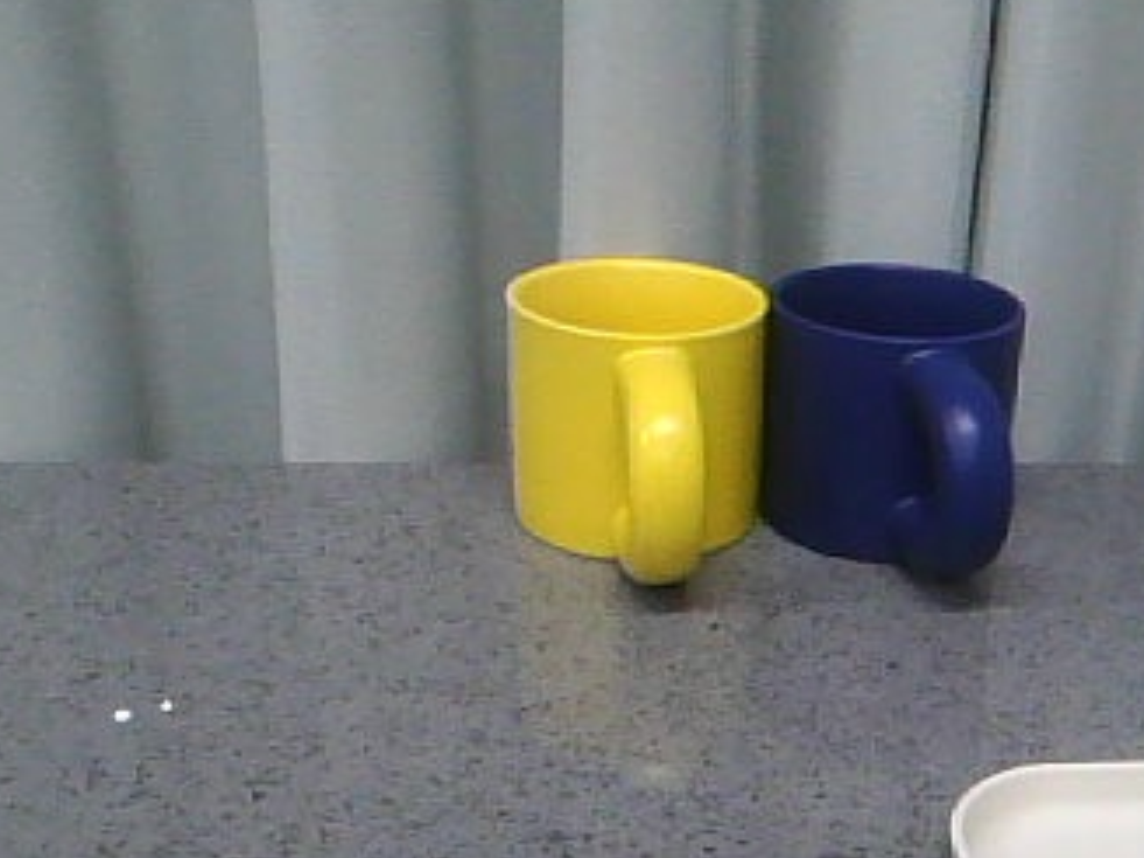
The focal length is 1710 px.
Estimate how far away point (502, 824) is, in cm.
43.9
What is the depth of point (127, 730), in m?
0.472
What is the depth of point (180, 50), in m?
0.604
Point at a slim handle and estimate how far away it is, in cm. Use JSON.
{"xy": [953, 527], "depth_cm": 54.9}
